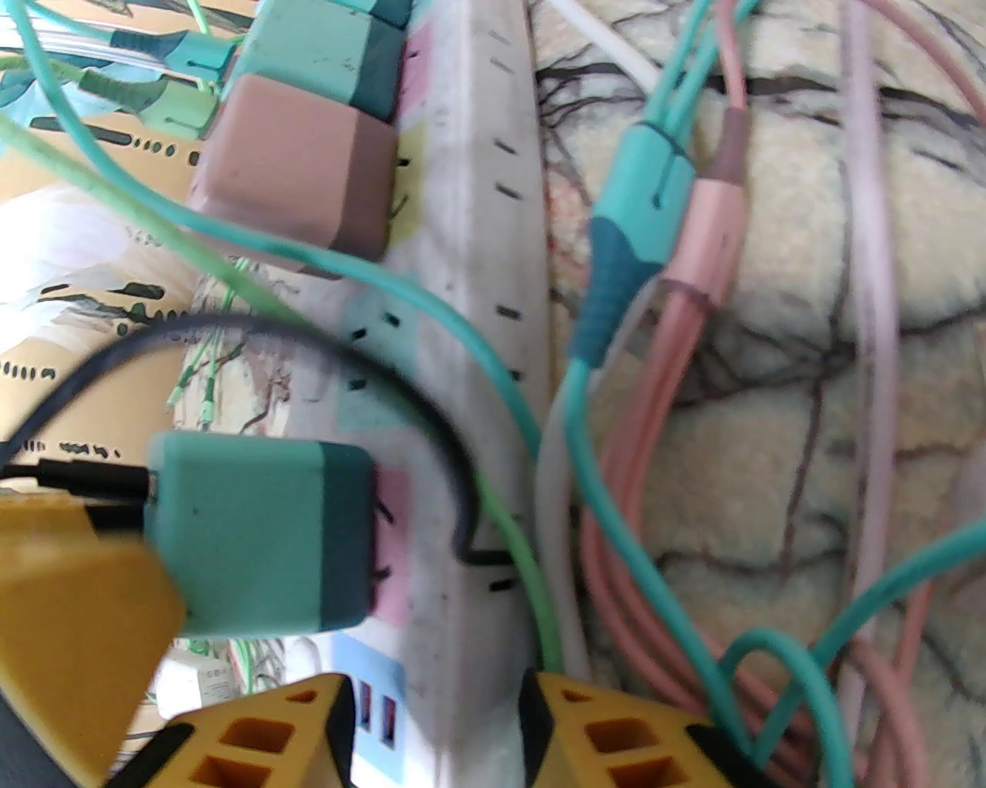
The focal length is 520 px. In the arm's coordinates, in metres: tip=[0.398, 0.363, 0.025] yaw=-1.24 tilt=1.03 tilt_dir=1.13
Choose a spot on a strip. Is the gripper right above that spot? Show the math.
Strip: at (470, 308)
Where the gripper would land: (455, 656)
Error right in the image: about 0.005 m
Error up in the image: about 0.066 m
Image right, in the arm's axes = (cos(yaw), sin(yaw)) = (cos(-1.24), sin(-1.24)) = (0.325, -0.946)
Image up, in the arm's axes = (-sin(yaw), cos(yaw)) = (0.946, 0.325)
Move = error right * image right + error up * image up = 0.005 * (0.325, -0.946) + 0.066 * (0.946, 0.325) = (0.064, 0.017) m
New position = tip + move = (0.398, 0.363) + (0.064, 0.017) = (0.462, 0.380) m
Length of the move = sqrt(0.064^2 + 0.017^2) = 0.066 m
Lined up (within 0.02 m)? 0.066 >= 0.02, so no
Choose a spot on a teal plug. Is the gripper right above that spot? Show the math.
Teal plug: at (262, 531)
Where the gripper would land: (455, 656)
Error right in the image: about -0.015 m
Error up in the image: about 0.024 m
Image right, in the arm's axes = (cos(yaw), sin(yaw)) = (cos(-1.24), sin(-1.24)) = (0.325, -0.946)
Image up, in the arm's axes = (-sin(yaw), cos(yaw)) = (0.946, 0.325)
Move = error right * image right + error up * image up = -0.015 * (0.325, -0.946) + 0.024 * (0.946, 0.325) = (0.018, 0.022) m
New position = tip + move = (0.398, 0.363) + (0.018, 0.022) = (0.416, 0.385) m
Length of the move = sqrt(0.018^2 + 0.022^2) = 0.028 m
Lined up (within 0.02 m)? 0.028 >= 0.02, so no
